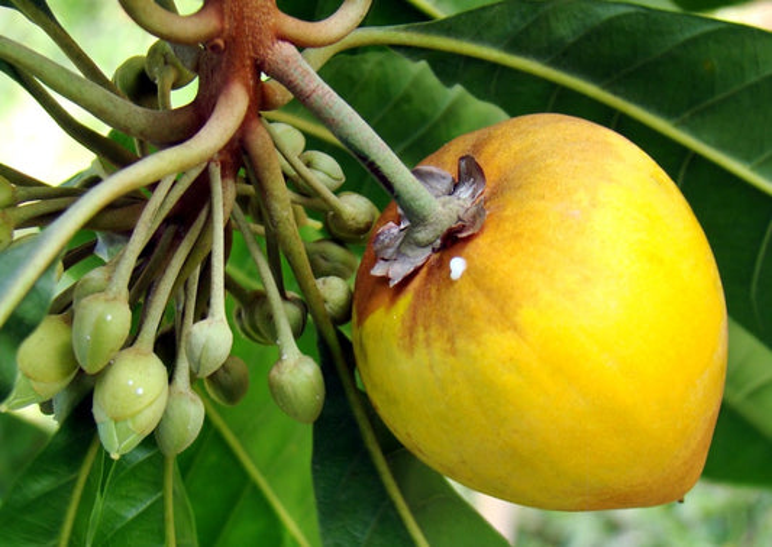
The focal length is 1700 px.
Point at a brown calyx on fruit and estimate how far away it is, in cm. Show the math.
Position in the image: (439, 229)
Endpoints: (377, 275), (481, 168)
Apparent size = √((481 - 377)² + (275 - 168)²) = 149 px
True size ≈ 2.7 cm
Depth = focal length · true size / apparent size = 1700 · 2.7 / 149 = 30.8 cm
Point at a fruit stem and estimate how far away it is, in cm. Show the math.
Position in the image: (351, 132)
Endpoints: (273, 49), (432, 217)
Apparent size = √((432 - 273)² + (217 - 49)²) = 231 px
True size ≈ 4.0 cm
Depth = focal length · true size / apparent size = 1700 · 4.0 / 231 = 29.4 cm
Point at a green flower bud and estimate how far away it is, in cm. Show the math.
Position in the image: (129, 400)
Endpoints: (112, 456), (144, 349)
Apparent size = √((144 - 112)² + (456 - 349)²) = 112 px
True size ≈ 1.9 cm
Depth = focal length · true size / apparent size = 1700 · 1.9 / 112 = 28.8 cm
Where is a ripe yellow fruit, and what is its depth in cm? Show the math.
Position in the image: (555, 326)
Endpoints: (546, 505), (564, 117)
Apparent size = √((564 - 546)² + (505 - 117)²) = 388 px
True size ≈ 6.6 cm
Depth = focal length · true size / apparent size = 1700 · 6.6 / 388 = 28.9 cm
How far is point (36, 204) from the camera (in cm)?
30.7
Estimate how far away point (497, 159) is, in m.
0.311
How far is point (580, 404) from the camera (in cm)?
28.3
